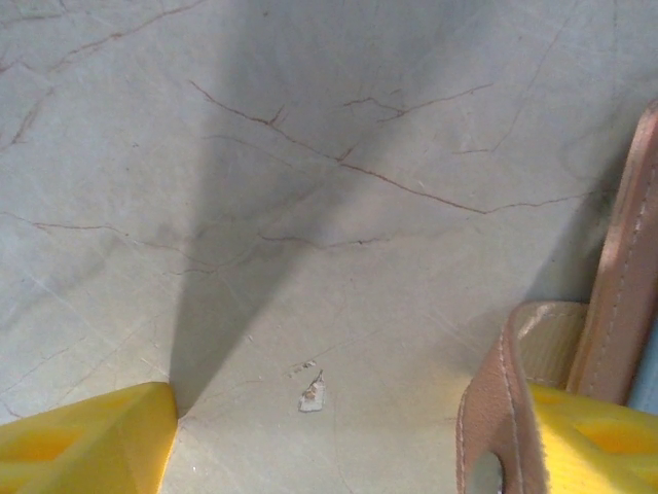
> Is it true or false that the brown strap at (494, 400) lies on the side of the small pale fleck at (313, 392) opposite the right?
false
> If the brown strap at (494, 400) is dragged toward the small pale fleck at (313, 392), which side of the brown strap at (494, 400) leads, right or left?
left
